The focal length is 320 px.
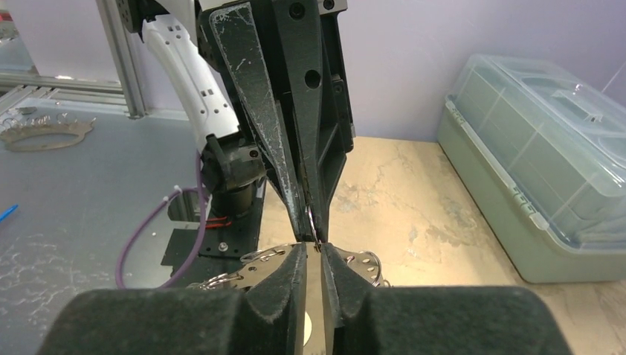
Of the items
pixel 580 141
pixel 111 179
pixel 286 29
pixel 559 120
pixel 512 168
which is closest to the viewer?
pixel 286 29

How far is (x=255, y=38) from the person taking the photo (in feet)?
0.522

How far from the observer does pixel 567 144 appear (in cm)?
42.6

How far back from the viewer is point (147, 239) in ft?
1.574

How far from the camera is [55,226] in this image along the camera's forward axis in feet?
1.573

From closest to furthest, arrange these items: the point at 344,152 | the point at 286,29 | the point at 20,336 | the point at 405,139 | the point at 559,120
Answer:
the point at 286,29, the point at 344,152, the point at 20,336, the point at 559,120, the point at 405,139

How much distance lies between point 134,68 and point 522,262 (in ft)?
2.591

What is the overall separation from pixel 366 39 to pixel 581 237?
1.611 ft

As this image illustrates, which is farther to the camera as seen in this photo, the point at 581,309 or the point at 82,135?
the point at 82,135

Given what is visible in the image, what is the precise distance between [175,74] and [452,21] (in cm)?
52.1

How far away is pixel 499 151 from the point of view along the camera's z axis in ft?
1.794

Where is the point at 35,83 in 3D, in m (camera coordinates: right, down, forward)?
(-0.685, -0.231, 0.802)

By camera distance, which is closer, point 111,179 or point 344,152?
point 344,152

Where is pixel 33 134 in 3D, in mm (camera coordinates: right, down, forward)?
(-539, -83, 627)

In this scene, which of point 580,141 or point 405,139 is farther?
point 405,139

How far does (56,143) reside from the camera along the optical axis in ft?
2.027

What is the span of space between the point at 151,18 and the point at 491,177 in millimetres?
582

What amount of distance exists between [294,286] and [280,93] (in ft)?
0.365

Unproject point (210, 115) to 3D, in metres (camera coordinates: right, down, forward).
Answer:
(-0.139, -0.084, 0.443)

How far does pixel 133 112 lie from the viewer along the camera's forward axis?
70.6cm

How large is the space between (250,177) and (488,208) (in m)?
0.424

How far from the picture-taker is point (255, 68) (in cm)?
16.2

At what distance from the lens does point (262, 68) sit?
6.36 inches
